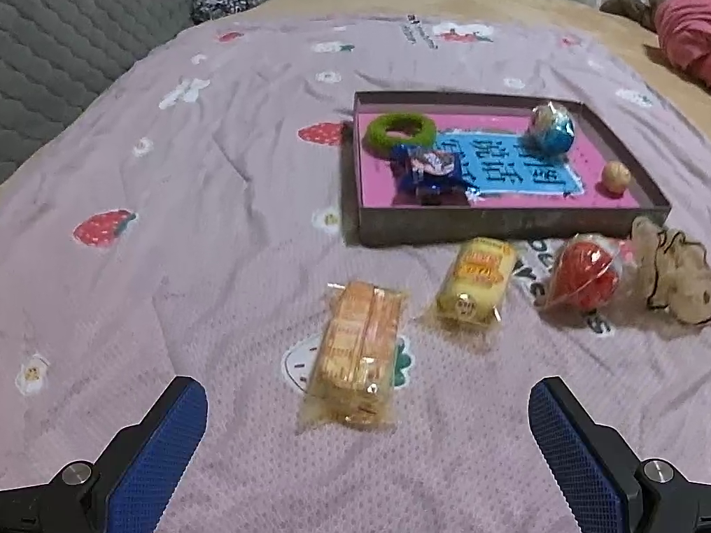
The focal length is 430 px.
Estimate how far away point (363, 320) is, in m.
0.254
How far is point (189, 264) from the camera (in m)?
0.313
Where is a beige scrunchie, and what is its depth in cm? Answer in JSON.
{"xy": [677, 276], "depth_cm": 25.2}
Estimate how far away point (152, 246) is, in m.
0.326
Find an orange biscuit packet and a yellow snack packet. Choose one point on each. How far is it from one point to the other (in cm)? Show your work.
Orange biscuit packet: at (356, 354), depth ~ 23.6 cm
Yellow snack packet: at (475, 279), depth ~ 28.2 cm
Difference in the image plane ~ 8.7 cm
Depth difference = 28.2 - 23.6 = 4.6 cm
Total distance = sqrt(difference in the image plane**2 + depth difference**2) = sqrt(8.7**2 + 4.6**2) = 9.8 cm
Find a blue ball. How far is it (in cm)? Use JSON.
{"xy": [552, 130], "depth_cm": 42.2}
